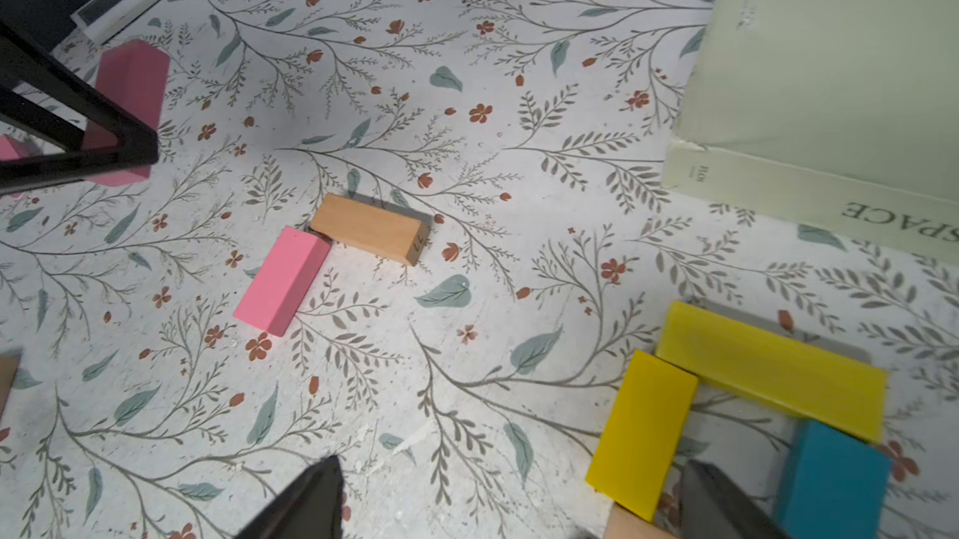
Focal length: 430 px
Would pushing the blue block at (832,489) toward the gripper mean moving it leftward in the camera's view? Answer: Yes.
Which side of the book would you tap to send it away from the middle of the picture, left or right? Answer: Left.
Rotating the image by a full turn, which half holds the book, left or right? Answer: Right.
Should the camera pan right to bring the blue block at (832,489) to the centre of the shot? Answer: Yes.
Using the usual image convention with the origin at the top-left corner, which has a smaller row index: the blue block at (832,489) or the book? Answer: The book.
